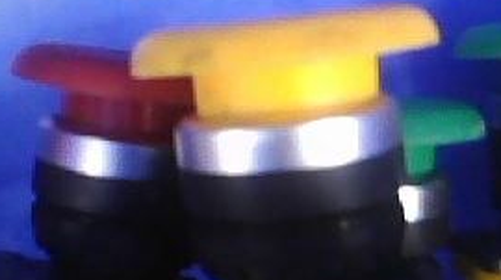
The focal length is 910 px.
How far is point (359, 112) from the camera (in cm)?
11.7
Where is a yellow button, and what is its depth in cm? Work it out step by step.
Location: (299, 67)
Opposite edges: (282, 19), (293, 118)
Span in pixels = √((293 - 282)² + (118 - 19)²) = 100 px
True span ≈ 1.3 cm
Depth = focal length · true span / span in pixels = 910 · 1.3 / 100 = 11.8 cm
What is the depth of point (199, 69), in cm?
11.9
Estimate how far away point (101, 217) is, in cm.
13.4
